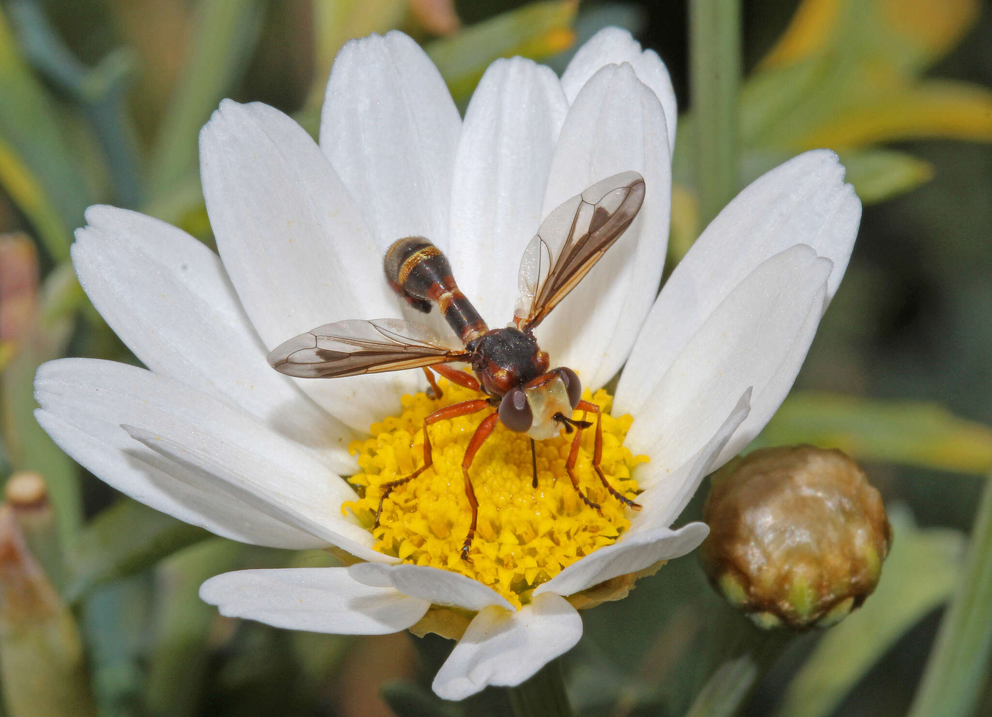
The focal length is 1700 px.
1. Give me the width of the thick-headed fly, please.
0.6 inches
